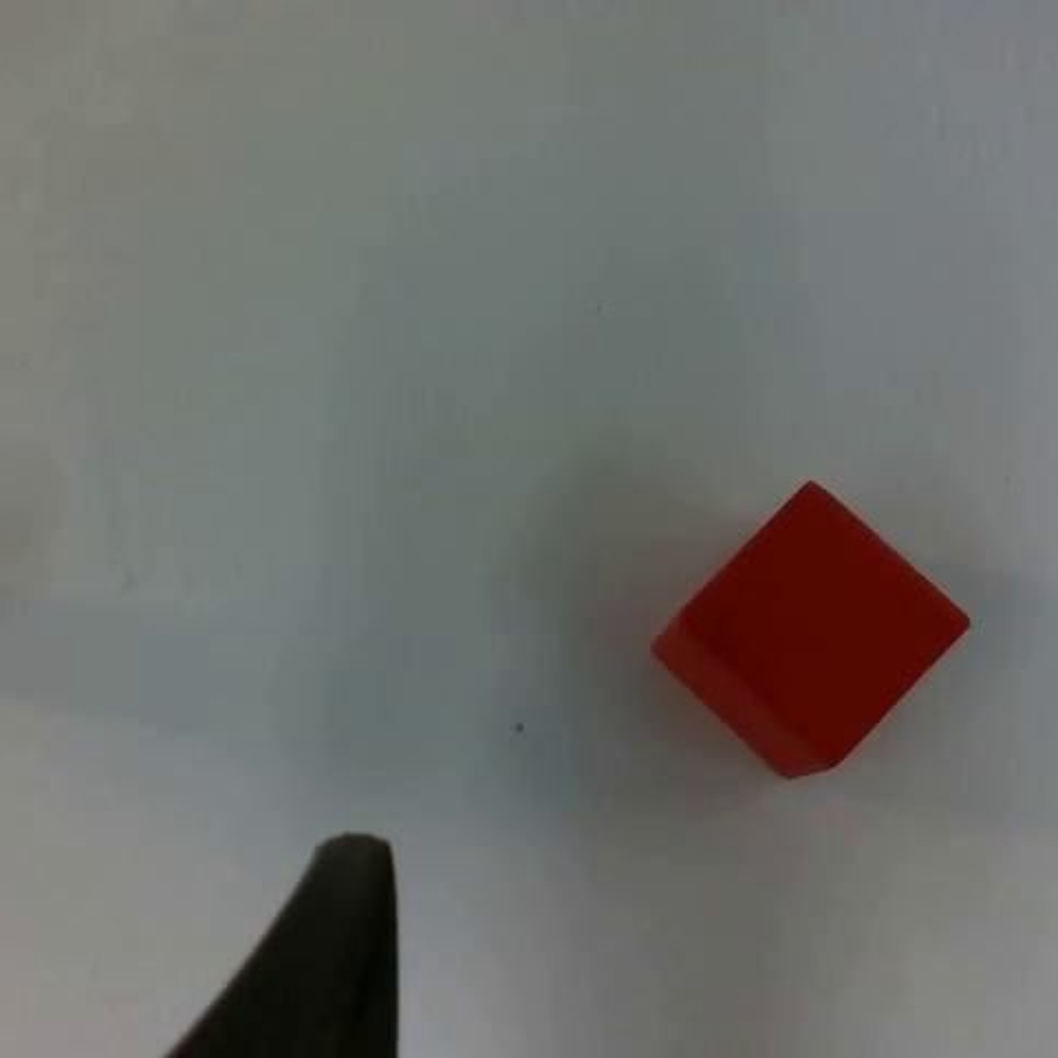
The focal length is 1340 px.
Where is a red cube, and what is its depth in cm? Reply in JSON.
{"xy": [816, 629], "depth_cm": 31.1}
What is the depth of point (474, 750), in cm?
35.6
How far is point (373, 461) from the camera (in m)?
0.376
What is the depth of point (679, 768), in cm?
35.4
